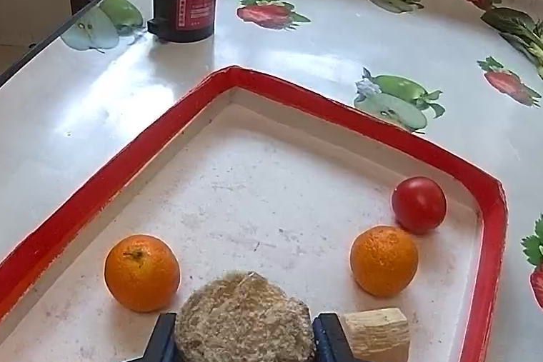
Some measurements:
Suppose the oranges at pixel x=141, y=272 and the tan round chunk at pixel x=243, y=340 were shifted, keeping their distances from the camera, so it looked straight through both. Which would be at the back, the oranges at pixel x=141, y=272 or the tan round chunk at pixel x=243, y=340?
the oranges
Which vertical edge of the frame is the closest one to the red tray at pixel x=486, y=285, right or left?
right
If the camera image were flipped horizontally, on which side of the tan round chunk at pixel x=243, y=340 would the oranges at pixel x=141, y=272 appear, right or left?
right
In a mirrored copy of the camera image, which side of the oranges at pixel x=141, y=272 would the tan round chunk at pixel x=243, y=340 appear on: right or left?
left
